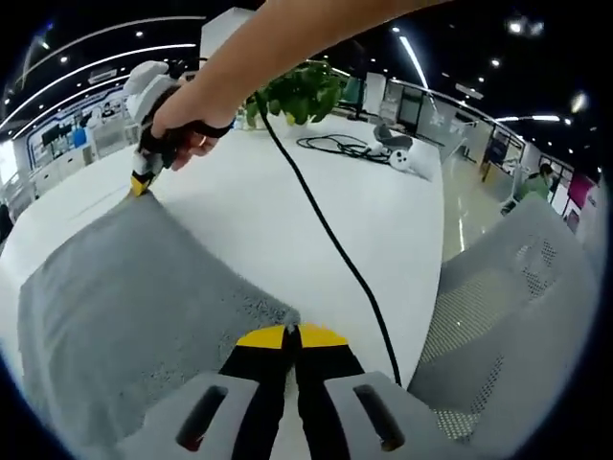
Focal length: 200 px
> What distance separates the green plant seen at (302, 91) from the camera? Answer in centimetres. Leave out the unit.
53.7
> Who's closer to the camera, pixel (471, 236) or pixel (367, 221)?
pixel (367, 221)
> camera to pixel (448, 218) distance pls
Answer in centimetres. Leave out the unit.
209.2
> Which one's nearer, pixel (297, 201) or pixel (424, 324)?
pixel (424, 324)
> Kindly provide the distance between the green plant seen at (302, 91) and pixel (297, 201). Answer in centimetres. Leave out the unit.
46.5
